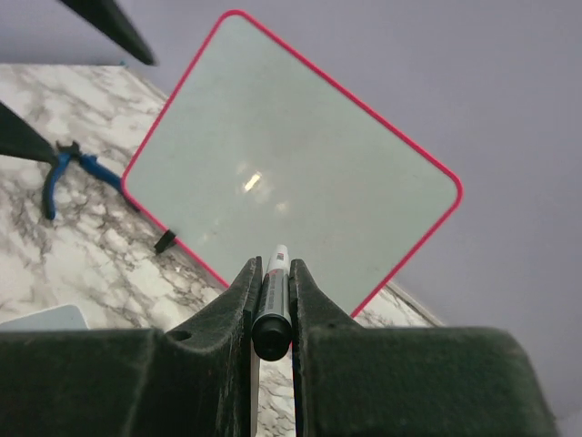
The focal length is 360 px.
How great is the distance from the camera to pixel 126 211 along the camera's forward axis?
1.600ft

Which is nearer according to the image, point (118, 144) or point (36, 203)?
point (36, 203)

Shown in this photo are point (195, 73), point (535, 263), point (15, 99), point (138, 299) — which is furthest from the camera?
point (535, 263)

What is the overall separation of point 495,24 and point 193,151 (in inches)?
18.73

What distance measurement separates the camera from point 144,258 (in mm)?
449

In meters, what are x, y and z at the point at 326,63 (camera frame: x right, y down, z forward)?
(0.059, -0.283, 0.637)

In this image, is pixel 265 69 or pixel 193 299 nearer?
pixel 265 69

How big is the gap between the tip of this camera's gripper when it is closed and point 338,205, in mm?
271

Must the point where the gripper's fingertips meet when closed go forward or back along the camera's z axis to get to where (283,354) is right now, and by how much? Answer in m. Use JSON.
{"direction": "back", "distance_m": 0.056}

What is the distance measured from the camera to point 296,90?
1.334 ft

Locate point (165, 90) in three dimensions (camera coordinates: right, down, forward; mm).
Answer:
(-286, -291, 791)

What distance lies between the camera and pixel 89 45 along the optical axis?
72.6cm

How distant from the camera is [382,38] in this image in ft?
1.929

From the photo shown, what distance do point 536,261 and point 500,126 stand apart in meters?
0.242

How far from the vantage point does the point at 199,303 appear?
0.444m

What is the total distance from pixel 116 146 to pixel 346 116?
15.33 inches

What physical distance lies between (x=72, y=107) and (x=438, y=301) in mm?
751

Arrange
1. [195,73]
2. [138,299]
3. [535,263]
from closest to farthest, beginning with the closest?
[138,299] → [195,73] → [535,263]

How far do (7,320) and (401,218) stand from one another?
1.310 ft

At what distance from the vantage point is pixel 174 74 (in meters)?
0.770

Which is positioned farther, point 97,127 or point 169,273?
point 97,127

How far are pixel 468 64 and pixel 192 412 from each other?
0.636 m

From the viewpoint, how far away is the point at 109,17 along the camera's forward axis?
0.164 metres

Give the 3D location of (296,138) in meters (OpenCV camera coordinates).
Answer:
(0.004, -0.095, 0.414)

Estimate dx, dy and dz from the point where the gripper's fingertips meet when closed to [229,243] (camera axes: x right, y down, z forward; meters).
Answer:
(-0.075, 0.009, 0.303)

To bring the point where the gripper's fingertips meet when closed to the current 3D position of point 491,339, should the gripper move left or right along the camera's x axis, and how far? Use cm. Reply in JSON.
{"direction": "right", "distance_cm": 2.5}

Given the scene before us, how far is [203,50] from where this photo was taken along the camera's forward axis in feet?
1.403
